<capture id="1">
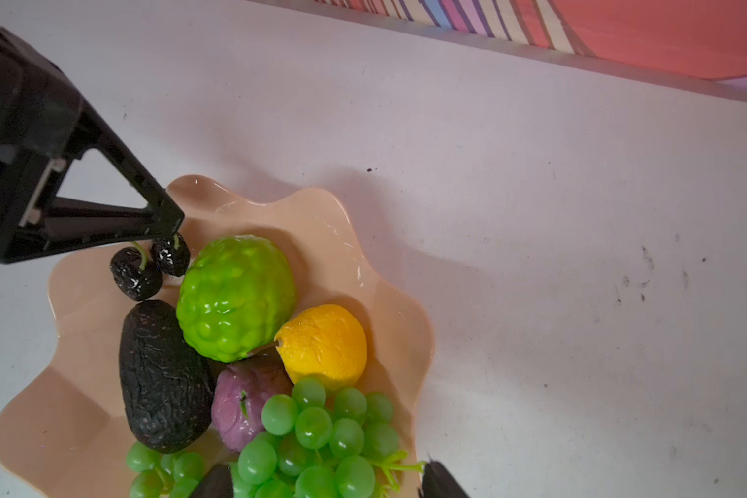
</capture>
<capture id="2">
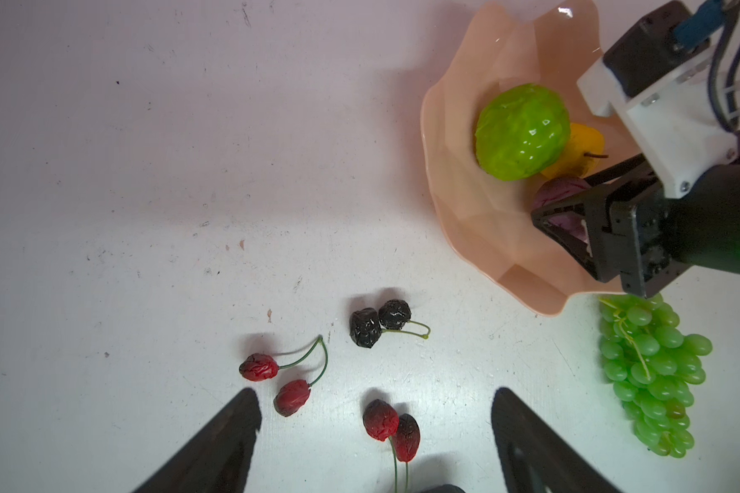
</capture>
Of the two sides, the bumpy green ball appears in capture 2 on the right.
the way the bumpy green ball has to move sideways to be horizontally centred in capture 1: right.
